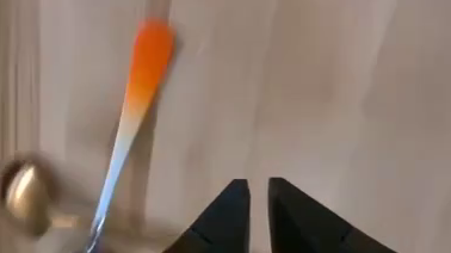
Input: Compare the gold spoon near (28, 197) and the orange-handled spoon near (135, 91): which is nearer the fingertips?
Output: closer: the orange-handled spoon
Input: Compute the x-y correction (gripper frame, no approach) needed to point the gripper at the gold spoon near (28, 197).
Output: left: 4.3 inches, down: 1.6 inches
